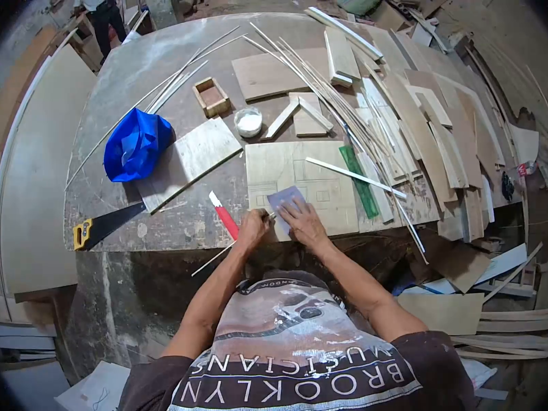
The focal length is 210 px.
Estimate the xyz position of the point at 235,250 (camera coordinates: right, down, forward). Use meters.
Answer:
(-0.088, 0.104, 0.472)

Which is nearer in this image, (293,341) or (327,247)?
(293,341)

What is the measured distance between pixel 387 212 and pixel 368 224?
0.08 meters

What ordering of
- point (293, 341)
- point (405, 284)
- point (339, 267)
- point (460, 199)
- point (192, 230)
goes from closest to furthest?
point (293, 341), point (339, 267), point (192, 230), point (460, 199), point (405, 284)

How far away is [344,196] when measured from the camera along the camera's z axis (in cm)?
64.4

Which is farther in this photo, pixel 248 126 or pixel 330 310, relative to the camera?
pixel 248 126

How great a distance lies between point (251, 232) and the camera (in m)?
0.51

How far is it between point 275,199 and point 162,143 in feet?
1.37

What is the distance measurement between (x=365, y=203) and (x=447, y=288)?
4.073 ft

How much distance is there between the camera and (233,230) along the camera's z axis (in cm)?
60.3

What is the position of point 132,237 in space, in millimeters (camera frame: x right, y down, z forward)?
(-478, 104, 588)

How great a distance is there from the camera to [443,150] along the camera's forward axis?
1.936 feet

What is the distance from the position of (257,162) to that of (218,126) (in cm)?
18.5

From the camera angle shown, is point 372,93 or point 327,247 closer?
point 327,247

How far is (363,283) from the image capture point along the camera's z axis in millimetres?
404

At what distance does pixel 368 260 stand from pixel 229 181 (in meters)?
1.25

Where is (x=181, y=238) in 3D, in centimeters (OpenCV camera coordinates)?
(-28.4, 10.1, 59.9)

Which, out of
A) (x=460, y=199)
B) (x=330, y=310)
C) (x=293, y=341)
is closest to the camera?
(x=293, y=341)

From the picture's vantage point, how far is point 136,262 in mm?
1302

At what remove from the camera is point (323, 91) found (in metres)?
0.68

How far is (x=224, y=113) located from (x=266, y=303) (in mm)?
609

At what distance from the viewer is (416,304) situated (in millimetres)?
1304

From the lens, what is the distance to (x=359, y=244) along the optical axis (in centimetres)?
143.8
